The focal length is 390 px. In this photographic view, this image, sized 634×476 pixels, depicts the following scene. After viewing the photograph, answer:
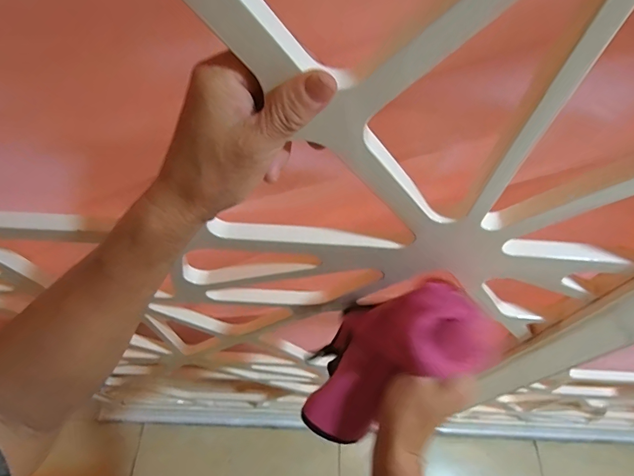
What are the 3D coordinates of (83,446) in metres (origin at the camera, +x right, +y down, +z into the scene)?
(-0.591, 0.528, 0.980)

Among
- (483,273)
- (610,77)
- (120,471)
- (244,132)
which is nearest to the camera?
(244,132)

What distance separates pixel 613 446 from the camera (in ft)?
3.670

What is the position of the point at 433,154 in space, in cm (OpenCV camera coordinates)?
(7.9, -5.7, 26.4)

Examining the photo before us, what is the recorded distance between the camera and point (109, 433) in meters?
1.017

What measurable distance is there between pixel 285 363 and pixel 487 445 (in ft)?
2.551

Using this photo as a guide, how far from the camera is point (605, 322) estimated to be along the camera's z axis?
1.284 ft

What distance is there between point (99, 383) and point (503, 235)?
0.311 m

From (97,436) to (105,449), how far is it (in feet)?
0.134

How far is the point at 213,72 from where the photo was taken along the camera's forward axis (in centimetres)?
18.4

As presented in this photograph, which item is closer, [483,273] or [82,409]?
[483,273]

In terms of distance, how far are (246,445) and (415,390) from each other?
96.8 cm

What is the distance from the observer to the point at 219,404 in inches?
41.00

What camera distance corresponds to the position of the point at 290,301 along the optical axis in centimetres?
42.9

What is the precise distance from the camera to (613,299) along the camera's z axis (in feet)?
1.173

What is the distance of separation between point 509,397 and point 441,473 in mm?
379

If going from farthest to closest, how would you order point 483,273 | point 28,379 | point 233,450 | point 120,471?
point 233,450 → point 120,471 → point 483,273 → point 28,379

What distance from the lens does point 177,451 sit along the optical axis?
1.035m

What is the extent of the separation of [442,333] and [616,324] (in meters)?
0.243

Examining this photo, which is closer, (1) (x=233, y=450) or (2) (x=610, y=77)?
(2) (x=610, y=77)

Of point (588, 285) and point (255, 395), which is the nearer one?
point (588, 285)

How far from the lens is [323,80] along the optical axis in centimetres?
17.4

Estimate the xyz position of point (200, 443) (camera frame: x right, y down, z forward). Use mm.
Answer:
(-317, 560, 1057)
